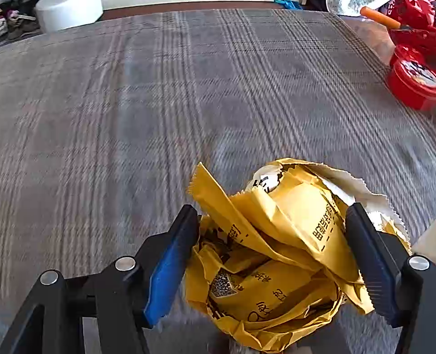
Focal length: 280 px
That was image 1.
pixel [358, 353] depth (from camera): 19.7 centimetres
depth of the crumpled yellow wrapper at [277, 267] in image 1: 9.8 centimetres
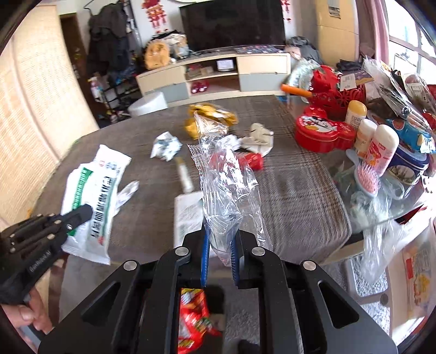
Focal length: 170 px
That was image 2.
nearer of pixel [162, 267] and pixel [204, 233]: pixel [162, 267]
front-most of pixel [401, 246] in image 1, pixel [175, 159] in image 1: pixel [401, 246] in image 1
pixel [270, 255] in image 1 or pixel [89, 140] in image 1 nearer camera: pixel [270, 255] in image 1
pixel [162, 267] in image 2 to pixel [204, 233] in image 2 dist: 3.4 centimetres
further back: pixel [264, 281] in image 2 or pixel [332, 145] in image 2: pixel [332, 145] in image 2
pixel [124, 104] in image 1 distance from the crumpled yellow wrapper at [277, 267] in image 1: 33.1 centimetres
